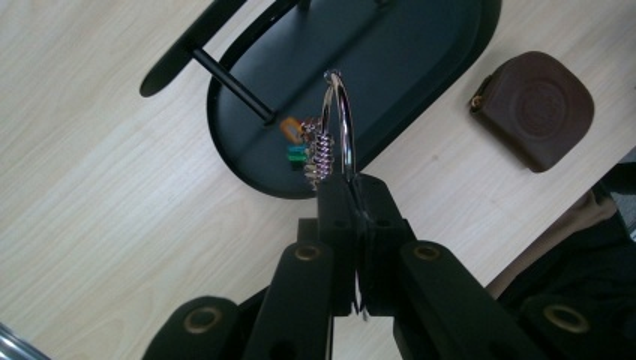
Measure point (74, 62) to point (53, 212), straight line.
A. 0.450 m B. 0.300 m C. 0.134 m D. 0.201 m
C. 0.134 m
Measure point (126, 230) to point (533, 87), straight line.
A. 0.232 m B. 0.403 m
B. 0.403 m
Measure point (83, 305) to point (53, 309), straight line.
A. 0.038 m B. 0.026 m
B. 0.026 m
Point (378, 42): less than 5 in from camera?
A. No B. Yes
A. No
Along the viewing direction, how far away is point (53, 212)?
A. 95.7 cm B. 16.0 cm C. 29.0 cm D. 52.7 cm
C. 29.0 cm
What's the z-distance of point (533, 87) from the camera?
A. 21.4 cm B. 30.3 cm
B. 30.3 cm
